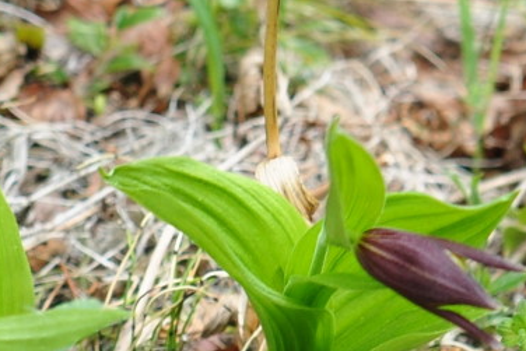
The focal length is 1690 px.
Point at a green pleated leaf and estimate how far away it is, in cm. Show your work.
Pixel: (230, 235)
Edges: (160, 160), (314, 325)
Span in pixels = sqrt((314 - 160)^2 + (325 - 160)^2) = 226 px
True span ≈ 6.7 cm
Distance from the camera = focal length * true span / span in pixels = 1690 * 6.7 / 226 = 50.1 cm
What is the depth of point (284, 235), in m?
0.509
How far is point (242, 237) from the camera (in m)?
0.507
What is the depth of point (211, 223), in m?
0.497
